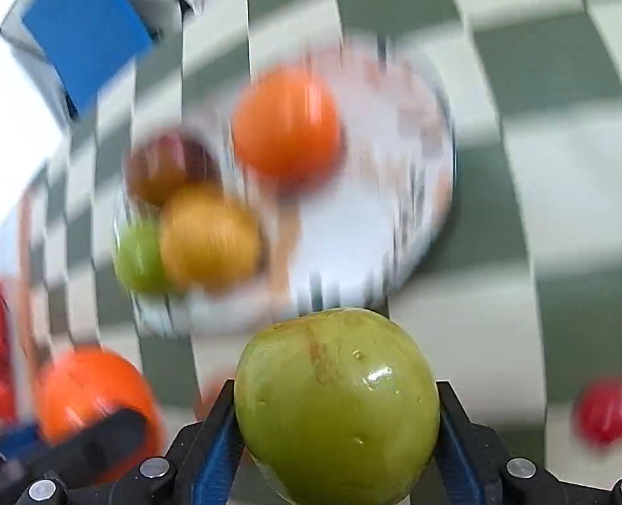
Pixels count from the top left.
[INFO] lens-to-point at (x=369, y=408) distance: 8.4 cm
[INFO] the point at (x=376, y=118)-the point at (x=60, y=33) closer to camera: the point at (x=376, y=118)
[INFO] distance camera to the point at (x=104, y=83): 85.6 cm
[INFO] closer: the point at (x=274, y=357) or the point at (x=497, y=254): the point at (x=274, y=357)
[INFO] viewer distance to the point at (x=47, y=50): 80.4 cm
